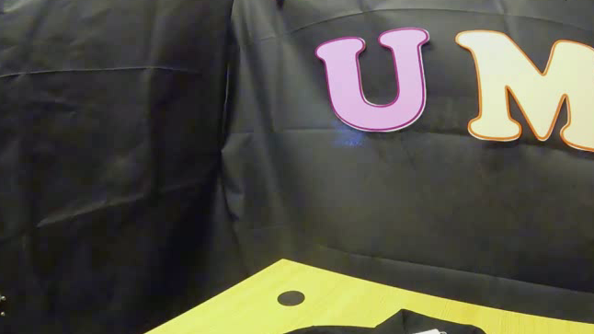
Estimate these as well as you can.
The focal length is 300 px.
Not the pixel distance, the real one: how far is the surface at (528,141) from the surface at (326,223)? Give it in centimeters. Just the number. 57.5
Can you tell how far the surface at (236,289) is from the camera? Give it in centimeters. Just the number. 54.8
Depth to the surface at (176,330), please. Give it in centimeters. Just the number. 40.3
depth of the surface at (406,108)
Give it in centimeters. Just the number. 68.1
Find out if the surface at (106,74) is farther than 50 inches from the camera Nope
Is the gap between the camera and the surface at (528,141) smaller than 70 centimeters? Yep
